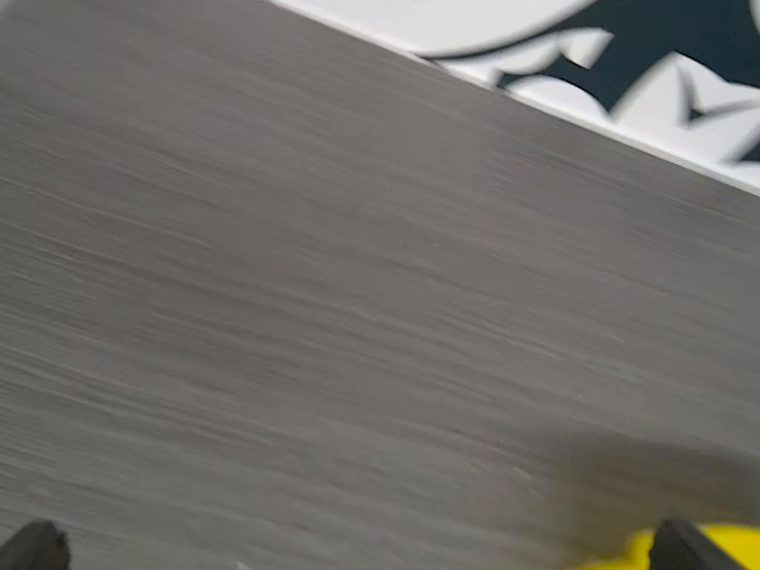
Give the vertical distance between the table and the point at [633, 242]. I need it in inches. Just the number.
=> 0.0
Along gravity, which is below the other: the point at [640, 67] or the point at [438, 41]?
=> point at [438, 41]
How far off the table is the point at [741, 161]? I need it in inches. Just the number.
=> 0.8
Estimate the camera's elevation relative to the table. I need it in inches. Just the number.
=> 12.5
